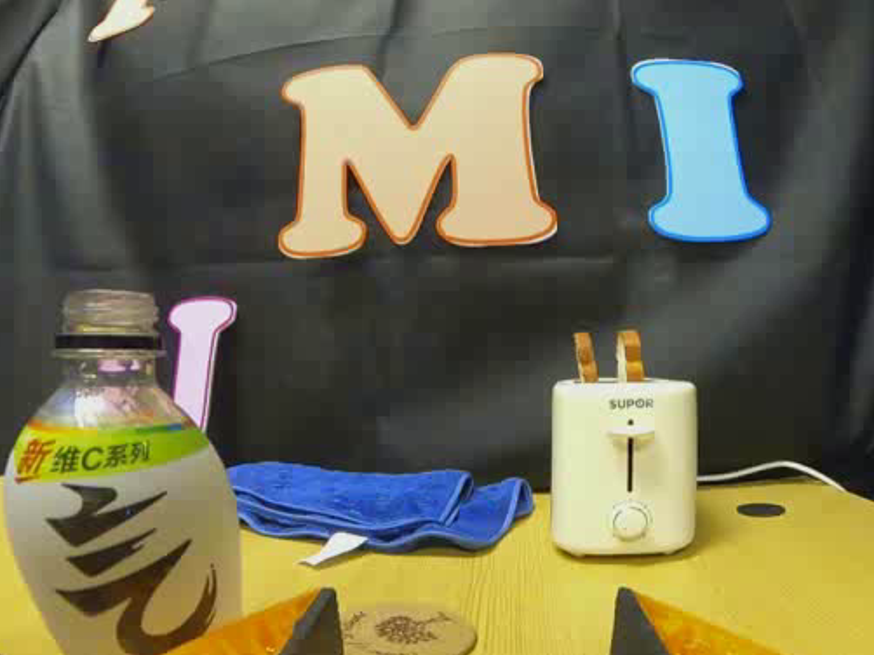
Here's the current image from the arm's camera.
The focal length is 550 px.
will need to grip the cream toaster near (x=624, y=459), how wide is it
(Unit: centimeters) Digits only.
9.8
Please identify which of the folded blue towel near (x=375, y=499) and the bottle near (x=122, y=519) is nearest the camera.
bottle
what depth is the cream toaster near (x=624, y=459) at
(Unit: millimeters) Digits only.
347
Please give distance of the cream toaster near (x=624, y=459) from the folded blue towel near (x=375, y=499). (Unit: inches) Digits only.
9.6
